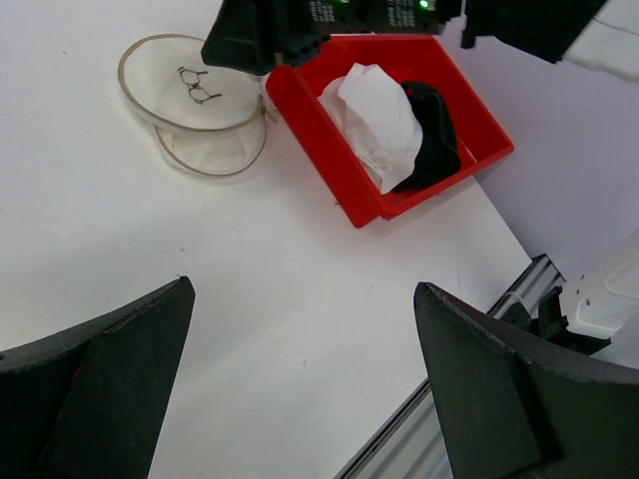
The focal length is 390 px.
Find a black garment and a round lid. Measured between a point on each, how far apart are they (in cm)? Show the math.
Black garment: pixel (437, 162), depth ≈ 64.7 cm
Round lid: pixel (178, 92), depth ≈ 45.9 cm
Offset in the image plane ≈ 36.7 cm
Depth offset = 64.7 - 45.9 = 18.8 cm
Distance = √(offset in the image plane² + depth offset²) = √(36.7² + 18.8²) = 41.2 cm
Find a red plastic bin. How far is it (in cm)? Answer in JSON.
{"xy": [409, 57], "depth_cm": 78.8}
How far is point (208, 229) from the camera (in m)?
0.441
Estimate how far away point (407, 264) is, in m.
0.580
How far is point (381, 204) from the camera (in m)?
0.487
